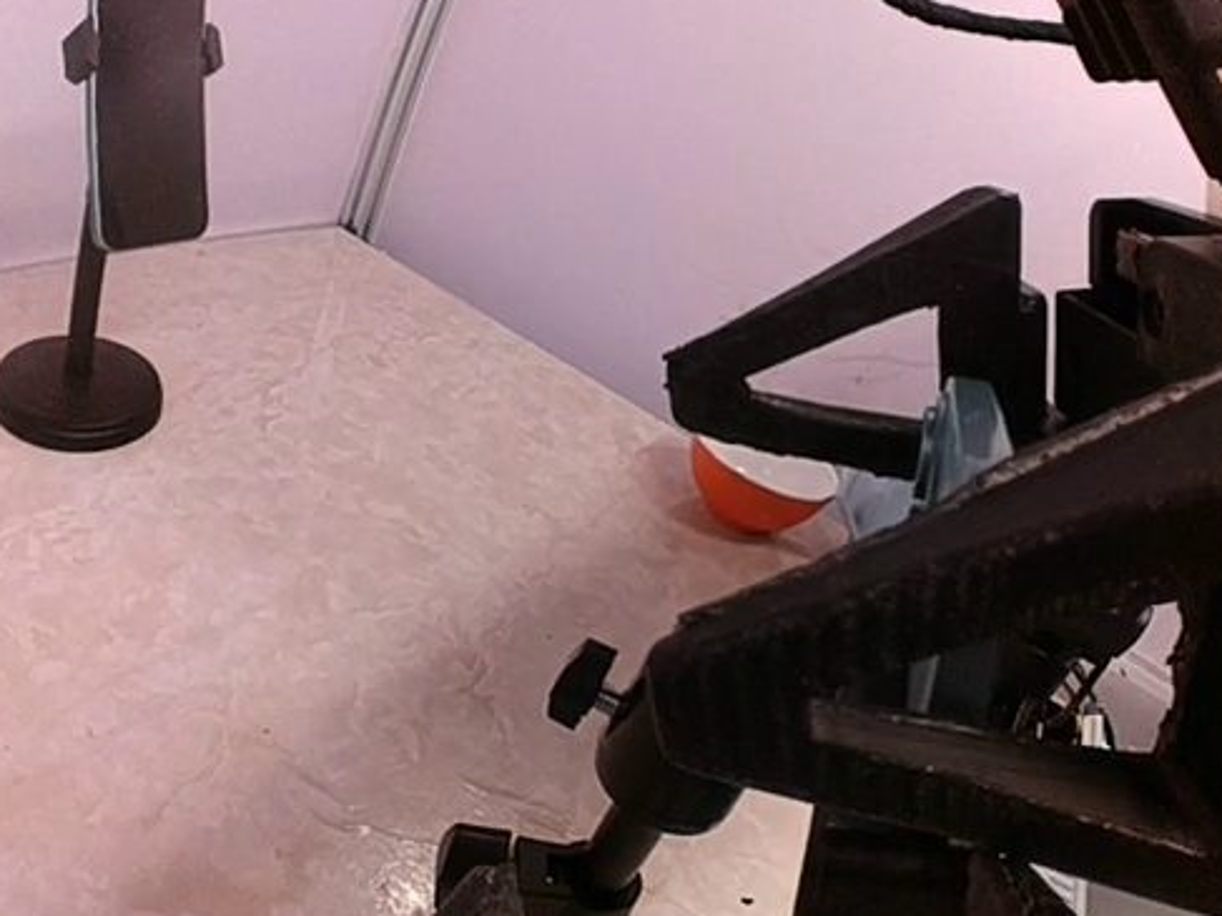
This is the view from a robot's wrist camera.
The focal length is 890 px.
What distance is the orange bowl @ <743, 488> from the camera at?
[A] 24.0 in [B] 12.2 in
[A] 24.0 in
